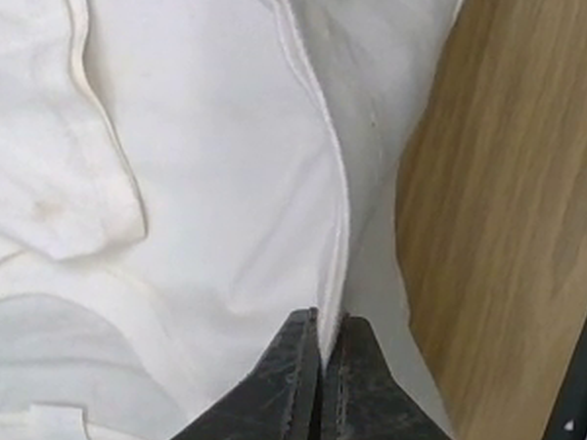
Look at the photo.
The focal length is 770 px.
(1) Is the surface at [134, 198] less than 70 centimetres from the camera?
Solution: yep
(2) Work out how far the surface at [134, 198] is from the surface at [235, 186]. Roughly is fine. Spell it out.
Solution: five centimetres
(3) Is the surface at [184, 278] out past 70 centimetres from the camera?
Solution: nope
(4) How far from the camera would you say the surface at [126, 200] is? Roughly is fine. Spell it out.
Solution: thirty-six centimetres
